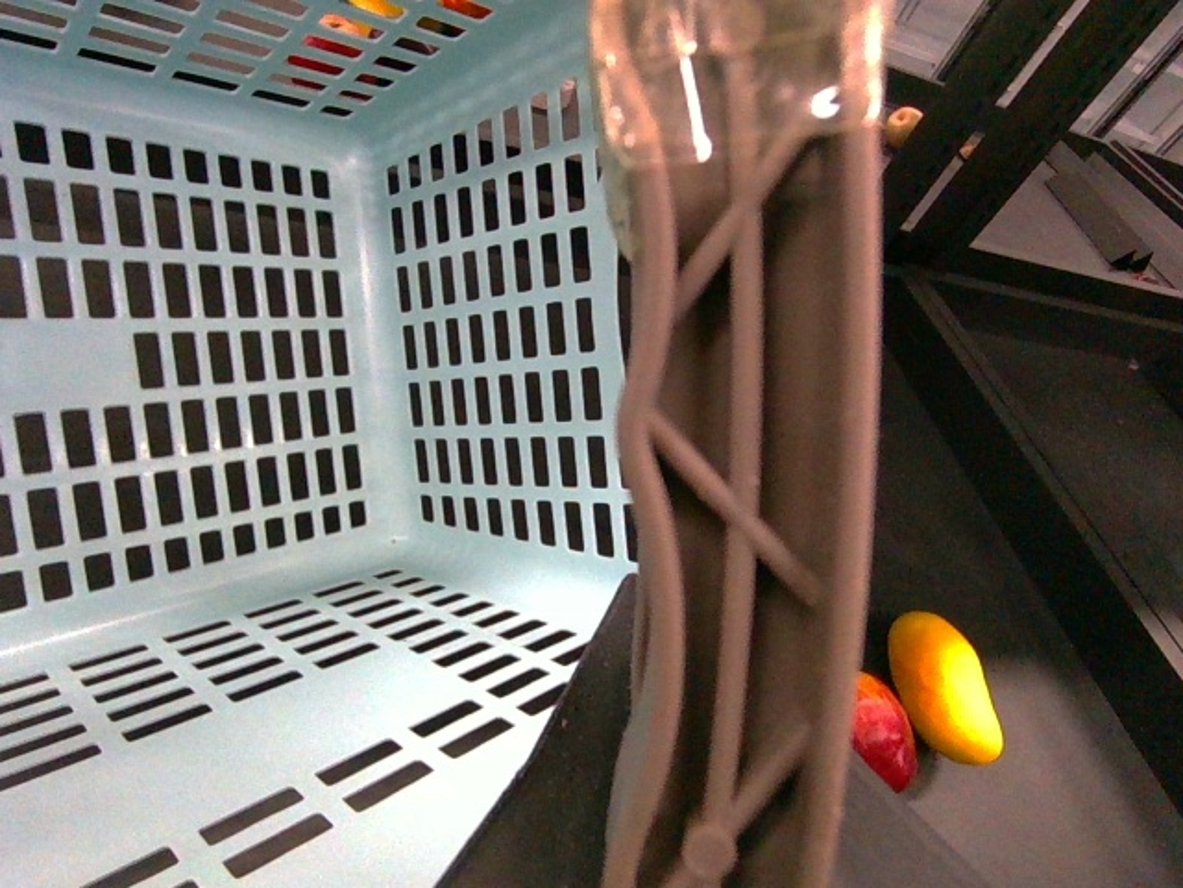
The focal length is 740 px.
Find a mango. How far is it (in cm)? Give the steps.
Location: (938, 676)
Edges: (916, 611), (967, 762)
Size in the image = sqrt((967 - 916)^2 + (762 - 611)^2) = 159 px
True size: about 12.2 cm
Depth = focal length * true size / size in the image = 740 * 12.2 / 159 = 56.8 cm
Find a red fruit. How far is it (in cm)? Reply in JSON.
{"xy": [884, 740], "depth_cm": 48.3}
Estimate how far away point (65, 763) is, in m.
0.207
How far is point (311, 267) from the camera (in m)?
0.317
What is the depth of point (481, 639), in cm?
27.0
